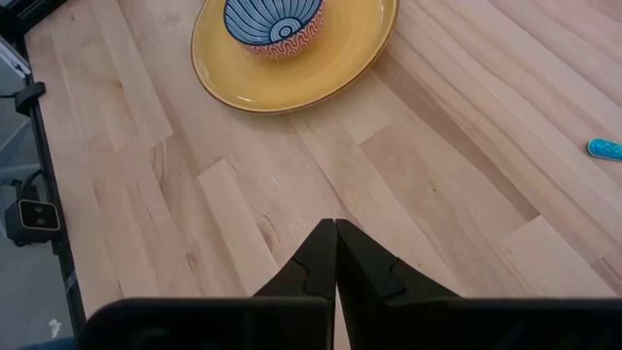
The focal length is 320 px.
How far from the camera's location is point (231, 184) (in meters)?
0.365

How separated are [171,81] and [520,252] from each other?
18.08 inches

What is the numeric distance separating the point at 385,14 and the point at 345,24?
0.048 m

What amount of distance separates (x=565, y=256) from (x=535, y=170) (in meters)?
0.076

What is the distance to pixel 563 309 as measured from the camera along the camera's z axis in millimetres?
35

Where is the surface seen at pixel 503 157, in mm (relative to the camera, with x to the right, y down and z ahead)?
(184, -18, 294)

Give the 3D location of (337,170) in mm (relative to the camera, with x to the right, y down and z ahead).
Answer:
(31, -7, 335)

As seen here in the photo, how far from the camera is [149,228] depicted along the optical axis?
0.378m

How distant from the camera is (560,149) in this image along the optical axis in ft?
0.931

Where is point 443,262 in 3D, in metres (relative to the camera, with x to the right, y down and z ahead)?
(0.122, 0.076, 0.282)

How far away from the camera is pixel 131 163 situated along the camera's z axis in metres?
0.416

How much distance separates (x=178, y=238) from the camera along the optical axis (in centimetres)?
36.3

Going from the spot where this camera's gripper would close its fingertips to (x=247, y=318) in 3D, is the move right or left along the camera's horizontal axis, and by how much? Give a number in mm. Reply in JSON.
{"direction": "left", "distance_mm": 17}

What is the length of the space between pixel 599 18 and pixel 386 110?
223 millimetres

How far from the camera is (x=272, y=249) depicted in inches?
12.94

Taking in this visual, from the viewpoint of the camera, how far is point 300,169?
347 mm

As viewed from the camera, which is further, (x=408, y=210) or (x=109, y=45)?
(x=109, y=45)

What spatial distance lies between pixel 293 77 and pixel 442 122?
17.7cm

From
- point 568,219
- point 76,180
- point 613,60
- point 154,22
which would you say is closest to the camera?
point 568,219

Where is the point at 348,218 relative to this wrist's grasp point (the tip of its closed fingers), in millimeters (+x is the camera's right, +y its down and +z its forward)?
(30, 23, 208)

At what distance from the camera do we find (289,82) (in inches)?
14.77

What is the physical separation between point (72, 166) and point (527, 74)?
579 millimetres

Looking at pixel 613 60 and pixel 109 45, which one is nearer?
pixel 613 60

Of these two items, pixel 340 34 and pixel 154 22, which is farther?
pixel 154 22

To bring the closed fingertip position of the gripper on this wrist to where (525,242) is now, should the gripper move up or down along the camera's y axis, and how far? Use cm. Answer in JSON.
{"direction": "down", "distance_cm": 3.8}

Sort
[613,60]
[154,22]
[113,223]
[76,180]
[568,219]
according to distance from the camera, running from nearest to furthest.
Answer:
[568,219], [613,60], [113,223], [76,180], [154,22]

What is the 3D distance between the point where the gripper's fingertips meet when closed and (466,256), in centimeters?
22.1
